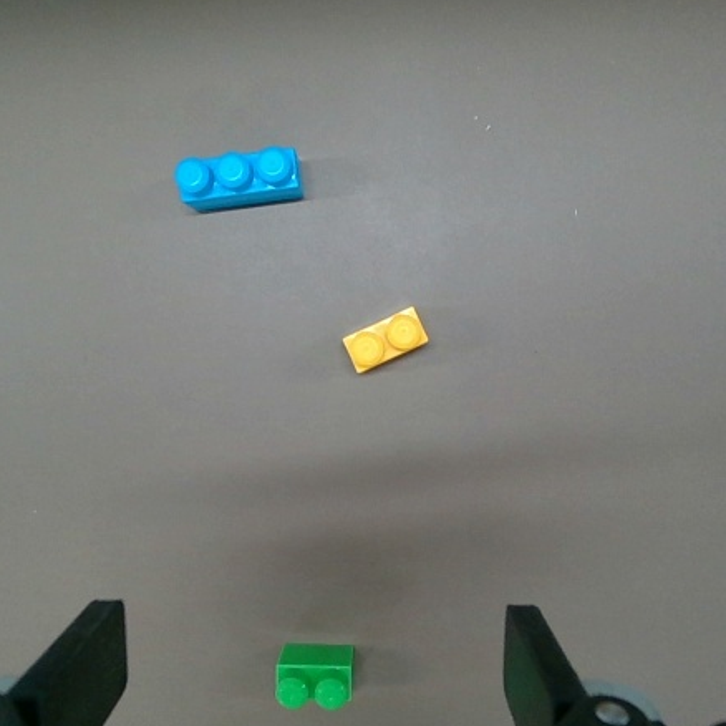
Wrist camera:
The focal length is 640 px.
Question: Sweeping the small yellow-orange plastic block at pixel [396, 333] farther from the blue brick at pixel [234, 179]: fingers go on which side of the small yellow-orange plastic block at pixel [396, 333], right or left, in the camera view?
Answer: Left

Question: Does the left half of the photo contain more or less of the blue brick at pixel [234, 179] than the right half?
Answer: More

